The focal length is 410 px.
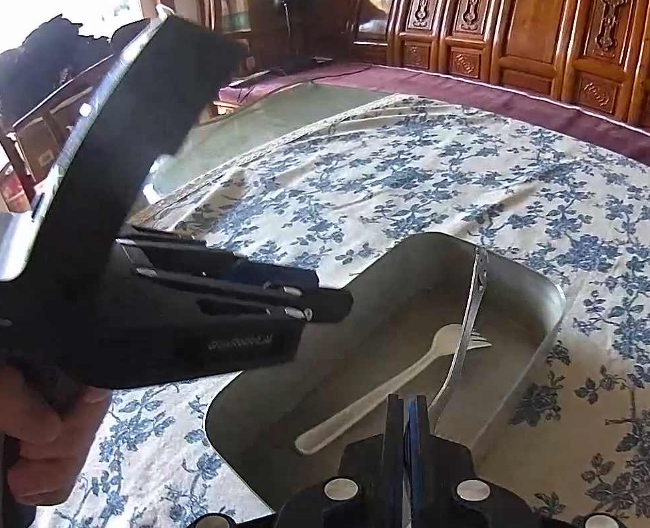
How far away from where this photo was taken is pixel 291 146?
0.606 metres

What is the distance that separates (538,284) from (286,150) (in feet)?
1.466

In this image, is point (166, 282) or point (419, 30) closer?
point (166, 282)

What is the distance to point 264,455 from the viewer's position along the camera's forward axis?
0.230 meters

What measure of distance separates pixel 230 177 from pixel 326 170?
127 millimetres

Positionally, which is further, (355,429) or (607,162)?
(607,162)

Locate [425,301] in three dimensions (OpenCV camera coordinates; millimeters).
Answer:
(76, 28, 304)

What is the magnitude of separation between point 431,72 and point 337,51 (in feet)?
1.792

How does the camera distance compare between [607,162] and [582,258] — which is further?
[607,162]

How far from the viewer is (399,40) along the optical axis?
1449mm

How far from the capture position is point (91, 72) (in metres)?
0.941

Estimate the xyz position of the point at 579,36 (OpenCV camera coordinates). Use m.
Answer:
(0.709, -0.717, 0.921)

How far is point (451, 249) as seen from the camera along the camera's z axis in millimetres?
284

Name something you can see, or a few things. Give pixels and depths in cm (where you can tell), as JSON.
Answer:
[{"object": "metal utensil", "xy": [469, 317]}, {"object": "grey metal tray", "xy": [533, 289], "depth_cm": 24.2}, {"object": "white plastic fork", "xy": [380, 392]}]

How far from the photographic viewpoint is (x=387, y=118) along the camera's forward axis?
63.2 cm

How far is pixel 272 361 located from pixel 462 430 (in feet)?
0.485

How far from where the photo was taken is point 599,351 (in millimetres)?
239

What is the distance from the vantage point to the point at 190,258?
0.188 metres
